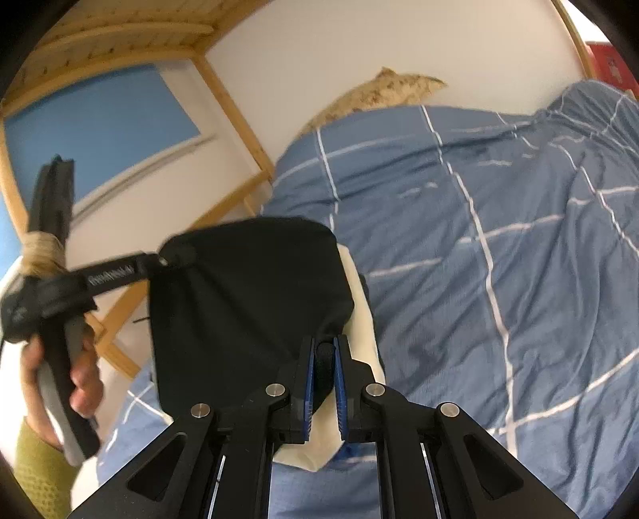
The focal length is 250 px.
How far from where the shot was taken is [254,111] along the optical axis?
102.0 cm

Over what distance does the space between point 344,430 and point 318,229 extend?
192 millimetres

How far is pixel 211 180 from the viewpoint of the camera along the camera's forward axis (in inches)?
38.00

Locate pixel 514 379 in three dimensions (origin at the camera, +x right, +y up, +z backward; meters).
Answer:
(0.188, -0.102, -0.171)

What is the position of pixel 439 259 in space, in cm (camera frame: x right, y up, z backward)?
(17.2, 2.3, -33.3)

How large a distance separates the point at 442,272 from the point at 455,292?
3.9cm

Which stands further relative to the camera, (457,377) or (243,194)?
(243,194)

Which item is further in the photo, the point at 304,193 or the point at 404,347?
the point at 304,193

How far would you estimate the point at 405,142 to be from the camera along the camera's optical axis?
58.2 centimetres

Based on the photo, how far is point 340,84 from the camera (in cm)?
83.3

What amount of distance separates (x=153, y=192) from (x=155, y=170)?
10.1 centimetres

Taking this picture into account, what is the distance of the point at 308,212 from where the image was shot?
0.701 metres

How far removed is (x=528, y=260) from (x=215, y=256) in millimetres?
382

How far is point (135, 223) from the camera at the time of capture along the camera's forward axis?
0.649m

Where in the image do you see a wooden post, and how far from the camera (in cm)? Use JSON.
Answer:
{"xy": [236, 116], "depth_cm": 102.3}

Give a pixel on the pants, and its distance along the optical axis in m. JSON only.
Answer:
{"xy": [248, 288], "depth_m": 0.179}

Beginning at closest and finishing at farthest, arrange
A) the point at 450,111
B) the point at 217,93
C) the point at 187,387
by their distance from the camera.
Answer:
the point at 187,387 → the point at 450,111 → the point at 217,93

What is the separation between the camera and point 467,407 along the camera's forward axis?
0.584 ft

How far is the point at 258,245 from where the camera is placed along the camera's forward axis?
8.08 inches
